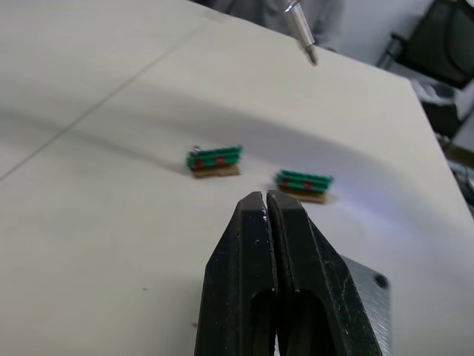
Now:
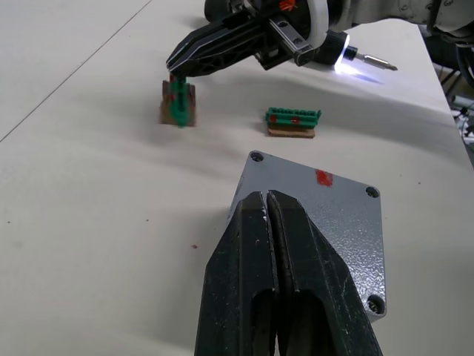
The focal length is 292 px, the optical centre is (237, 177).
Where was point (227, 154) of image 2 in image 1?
hidden
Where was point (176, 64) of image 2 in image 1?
moved
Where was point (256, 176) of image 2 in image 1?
hidden
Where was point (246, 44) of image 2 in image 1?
moved
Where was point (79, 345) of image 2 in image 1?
out of view
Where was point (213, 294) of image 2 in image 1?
on the gripper
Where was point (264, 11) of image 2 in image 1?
moved
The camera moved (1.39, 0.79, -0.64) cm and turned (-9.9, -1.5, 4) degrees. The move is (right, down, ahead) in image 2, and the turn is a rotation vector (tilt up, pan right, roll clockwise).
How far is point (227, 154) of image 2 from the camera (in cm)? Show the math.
In image 1: hidden, so can't triangulate
Depth by eye: about 21.9 cm
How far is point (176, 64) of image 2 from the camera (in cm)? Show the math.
In image 1: it moved, so can't triangulate
Depth by eye: about 21.4 cm
